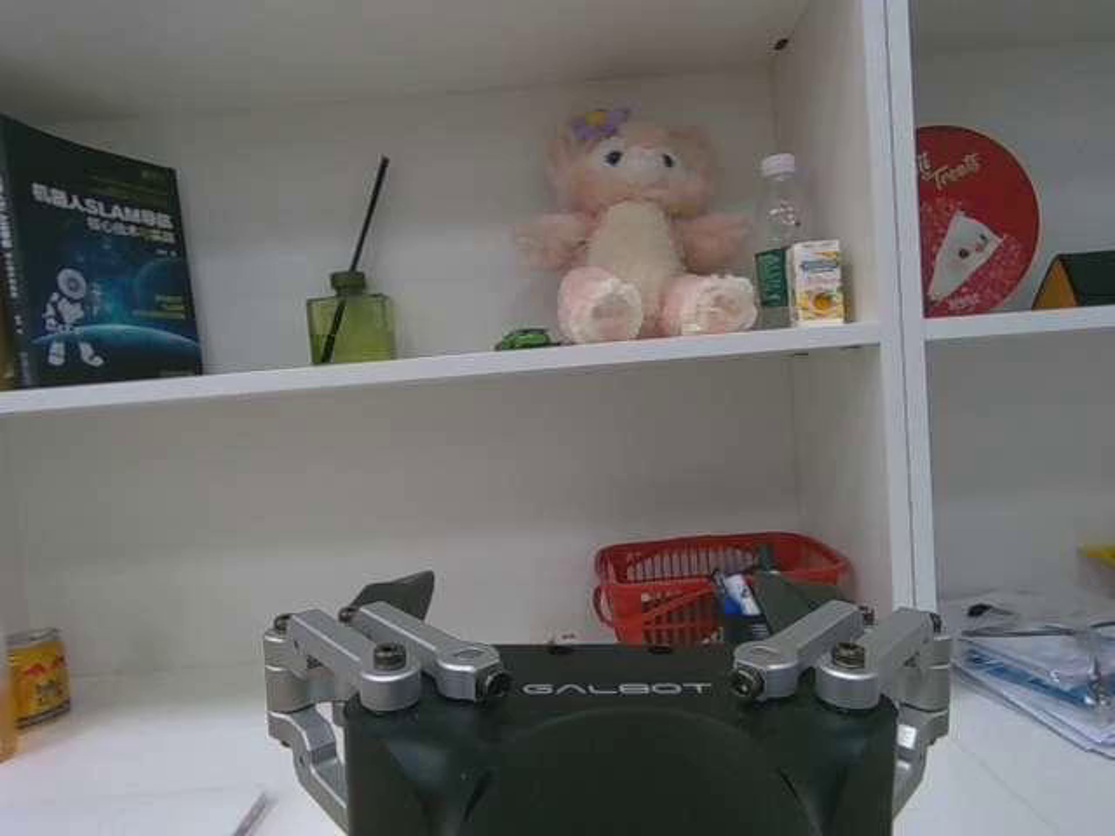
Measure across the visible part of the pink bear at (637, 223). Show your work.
True span ≈ 23.7 cm
Edge pixels: (515, 232), (741, 216)
Apparent span = √((741 − 515)² + (232 − 216)²) = 227 px
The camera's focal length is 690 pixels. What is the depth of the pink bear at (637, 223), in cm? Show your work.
Distance = focal length × true span / apparent span = 690 × 23.7 / 227 = 72.0 cm
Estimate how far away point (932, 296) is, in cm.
74.2
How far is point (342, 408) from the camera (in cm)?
82.2
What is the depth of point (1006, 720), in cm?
57.4
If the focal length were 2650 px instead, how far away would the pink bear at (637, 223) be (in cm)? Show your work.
Distance = focal length × true span / apparent span = 2650 × 23.7 / 227 = 276.7 cm
